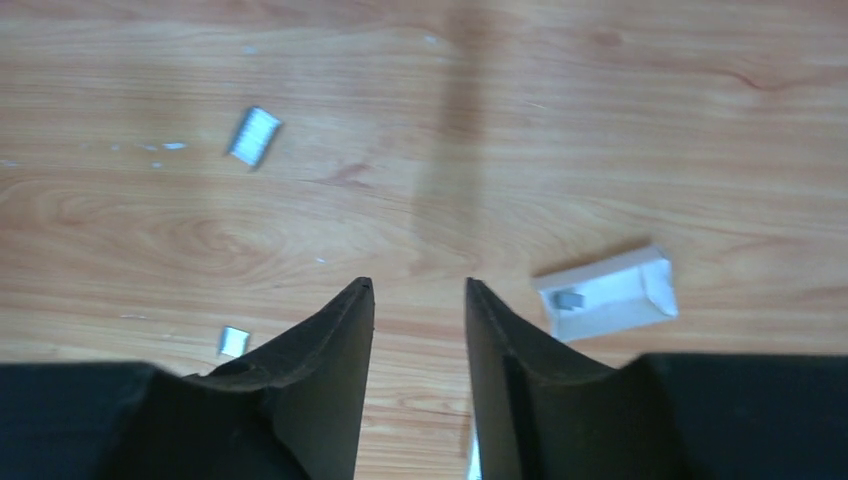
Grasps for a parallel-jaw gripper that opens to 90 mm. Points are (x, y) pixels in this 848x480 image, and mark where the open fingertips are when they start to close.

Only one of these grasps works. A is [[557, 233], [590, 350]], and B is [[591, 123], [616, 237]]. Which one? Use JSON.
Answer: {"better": "A", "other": "misses"}

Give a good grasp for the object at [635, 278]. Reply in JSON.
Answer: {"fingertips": [[578, 222], [638, 343]]}

